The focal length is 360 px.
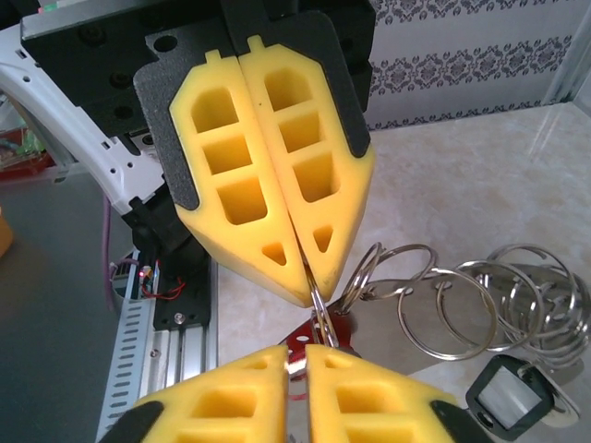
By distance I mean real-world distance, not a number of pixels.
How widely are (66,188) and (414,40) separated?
684 mm

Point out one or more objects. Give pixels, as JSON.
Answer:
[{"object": "dark tag", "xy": [506, 393]}, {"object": "red-tagged key", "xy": [323, 334]}, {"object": "keyring", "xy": [317, 297]}]

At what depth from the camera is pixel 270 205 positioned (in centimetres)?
8.8

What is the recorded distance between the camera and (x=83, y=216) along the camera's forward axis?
1.979 feet

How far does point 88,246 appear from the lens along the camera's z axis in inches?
21.99

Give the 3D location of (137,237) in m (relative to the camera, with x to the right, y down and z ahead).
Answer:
(-0.185, 0.014, 0.422)

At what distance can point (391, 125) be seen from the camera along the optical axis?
2.549 ft

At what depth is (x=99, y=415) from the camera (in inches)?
15.59

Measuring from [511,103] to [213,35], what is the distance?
2.848 ft

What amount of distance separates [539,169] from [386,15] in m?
0.36

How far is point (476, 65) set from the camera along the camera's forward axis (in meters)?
0.70

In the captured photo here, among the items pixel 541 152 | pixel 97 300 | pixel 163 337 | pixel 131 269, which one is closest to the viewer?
pixel 163 337

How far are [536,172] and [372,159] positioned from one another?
62.8cm

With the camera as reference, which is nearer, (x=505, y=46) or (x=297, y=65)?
(x=297, y=65)

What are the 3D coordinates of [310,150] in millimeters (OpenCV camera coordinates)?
(4, -19, 90)

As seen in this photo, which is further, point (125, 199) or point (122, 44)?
point (125, 199)

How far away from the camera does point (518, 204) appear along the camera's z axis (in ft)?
1.80

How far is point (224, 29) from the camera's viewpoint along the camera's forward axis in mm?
95
